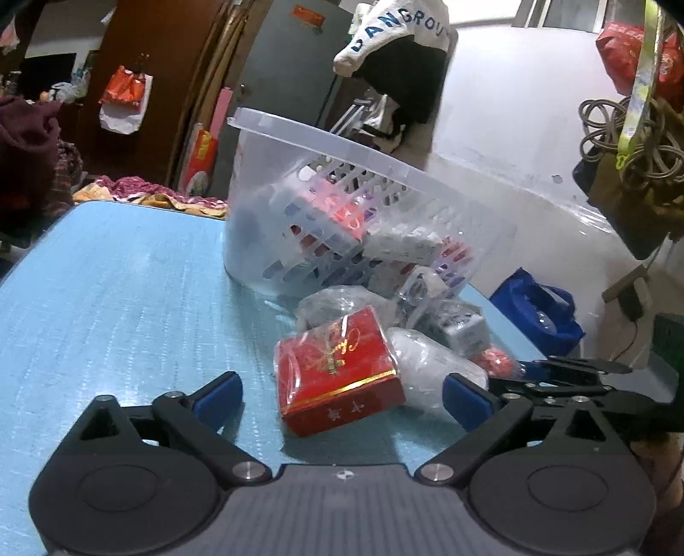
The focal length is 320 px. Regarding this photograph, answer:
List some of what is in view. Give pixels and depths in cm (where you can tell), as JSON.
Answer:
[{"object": "basket", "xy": [299, 141], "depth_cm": 17.4}, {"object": "blue table", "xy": [107, 278], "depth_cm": 18.0}, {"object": "red gift box", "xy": [337, 364], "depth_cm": 14.3}, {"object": "blue bag", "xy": [538, 308]}]

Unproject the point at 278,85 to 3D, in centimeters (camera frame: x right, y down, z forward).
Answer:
(-51.4, -175.8, 209.3)

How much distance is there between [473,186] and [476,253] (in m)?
0.863

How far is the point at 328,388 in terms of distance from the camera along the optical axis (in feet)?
0.440

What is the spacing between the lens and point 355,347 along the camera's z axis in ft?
0.483

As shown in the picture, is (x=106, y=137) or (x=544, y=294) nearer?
(x=544, y=294)

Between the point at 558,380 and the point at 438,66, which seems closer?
the point at 558,380

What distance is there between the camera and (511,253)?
2.810 feet

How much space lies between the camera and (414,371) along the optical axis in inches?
6.92

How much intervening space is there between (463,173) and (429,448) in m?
1.111

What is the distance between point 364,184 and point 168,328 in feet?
0.524

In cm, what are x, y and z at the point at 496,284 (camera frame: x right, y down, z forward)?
(47.5, -5.9, 89.6)

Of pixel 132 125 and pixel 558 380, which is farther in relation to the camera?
pixel 132 125

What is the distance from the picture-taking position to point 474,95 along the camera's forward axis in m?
0.987

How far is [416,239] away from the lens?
259 millimetres

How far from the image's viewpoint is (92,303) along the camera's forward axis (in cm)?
15.6

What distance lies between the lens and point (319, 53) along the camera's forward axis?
202.5 centimetres

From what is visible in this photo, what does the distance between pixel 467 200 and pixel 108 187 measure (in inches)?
46.41
